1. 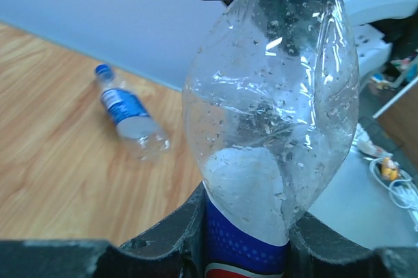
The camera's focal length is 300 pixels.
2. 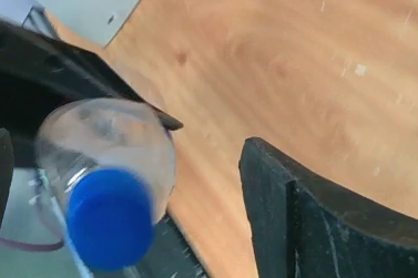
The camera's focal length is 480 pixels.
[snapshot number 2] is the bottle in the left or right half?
left
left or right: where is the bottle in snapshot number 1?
left
